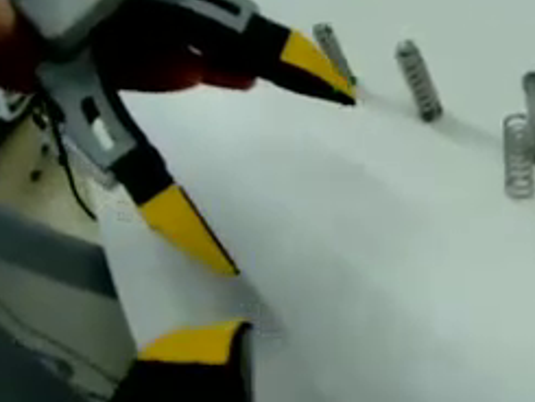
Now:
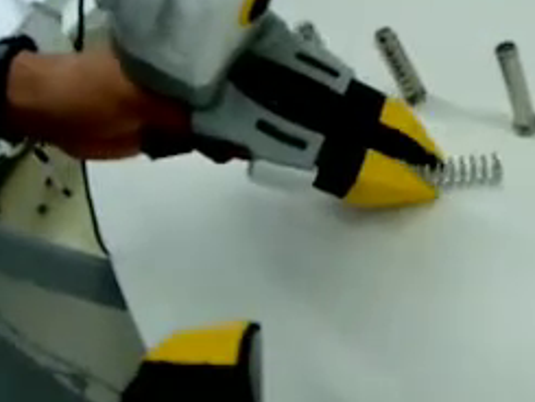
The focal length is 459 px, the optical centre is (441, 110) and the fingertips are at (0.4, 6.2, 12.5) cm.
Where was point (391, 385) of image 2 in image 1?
[387, 389]
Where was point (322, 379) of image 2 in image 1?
[314, 380]
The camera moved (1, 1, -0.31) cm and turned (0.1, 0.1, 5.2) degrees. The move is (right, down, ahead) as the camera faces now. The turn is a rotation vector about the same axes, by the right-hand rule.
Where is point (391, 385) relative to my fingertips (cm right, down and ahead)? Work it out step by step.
Same point in image 1: (387, 389)
Lens distortion: too large to triangulate
Estimated depth ≈ 17.7 cm
Right of the camera ≈ -2.2 cm
Down from the camera ≈ 12.2 cm
From the fingertips = (right, down, depth) − fingertips = (-2.2, 12.2, 17.7) − (0.4, 6.2, 12.5) = (-2.6, 6.0, 5.2) cm
Between the fingers? no
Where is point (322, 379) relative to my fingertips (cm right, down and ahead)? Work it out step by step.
Same point in image 1: (314, 380)
Lens distortion: too large to triangulate
Estimated depth ≈ 18.8 cm
Right of the camera ≈ -5.7 cm
Down from the camera ≈ 12.9 cm
From the fingertips = (right, down, depth) − fingertips = (-5.7, 12.9, 18.8) − (0.4, 6.2, 12.5) = (-6.1, 6.7, 6.3) cm
Between the fingers? no
